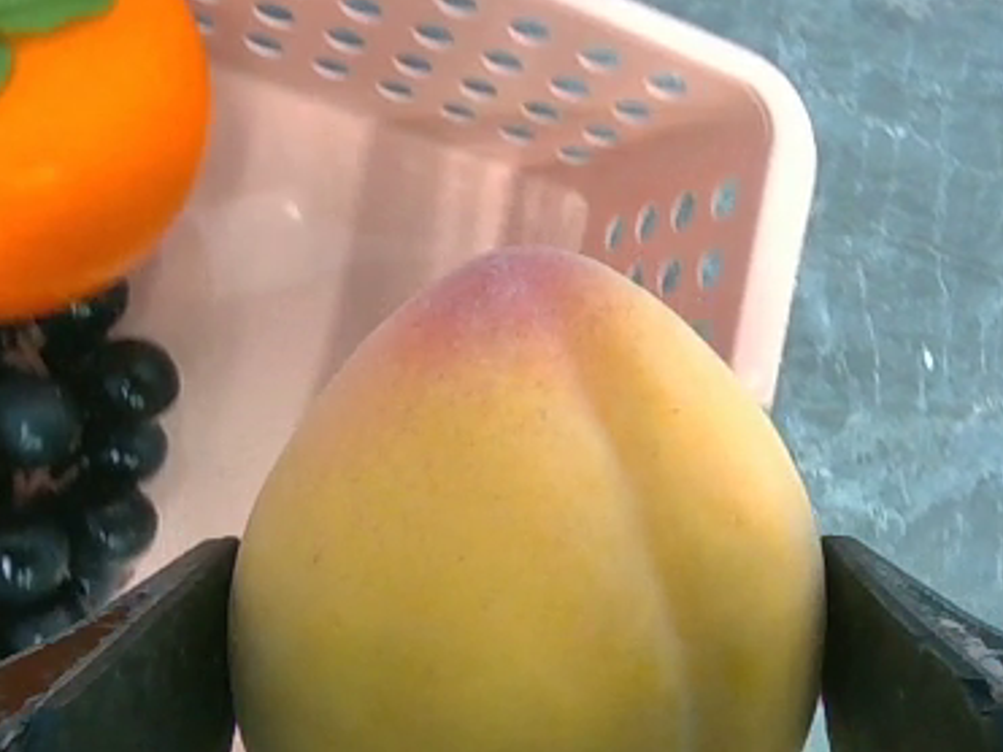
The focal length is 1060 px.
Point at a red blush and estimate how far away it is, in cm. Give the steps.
Location: (515, 293)
Edge pixels: (399, 316), (584, 289)
Size in pixels = √((584 − 399)² + (316 − 289)²) = 187 px
True size ≈ 2.2 cm
Depth = focal length × true size ÷ size in pixels = 1060 × 2.2 ÷ 187 = 12.5 cm
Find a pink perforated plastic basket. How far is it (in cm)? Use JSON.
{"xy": [671, 125], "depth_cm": 22.3}
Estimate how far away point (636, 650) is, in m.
0.107
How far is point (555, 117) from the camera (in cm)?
23.6
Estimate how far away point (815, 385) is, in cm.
30.4
